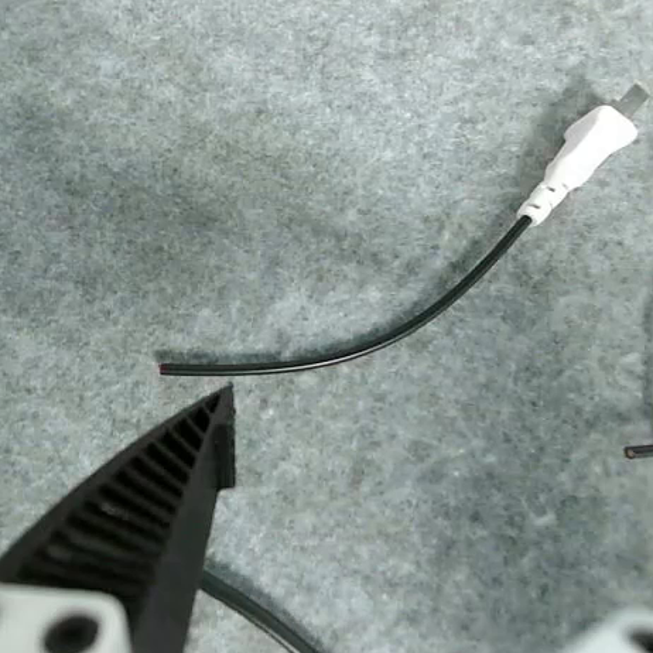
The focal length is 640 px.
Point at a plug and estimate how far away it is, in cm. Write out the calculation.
Position in the image: (605, 129)
Opposite edges: (529, 197), (647, 94)
Apparent size = √((647 - 529)² + (197 - 94)²) = 157 px
True size ≈ 4.6 cm
Distance from the camera = focal length × true size / apparent size = 640 × 4.6 / 157 = 18.8 cm
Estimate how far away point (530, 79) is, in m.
0.213
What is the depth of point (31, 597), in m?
0.074
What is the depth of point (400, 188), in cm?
20.5
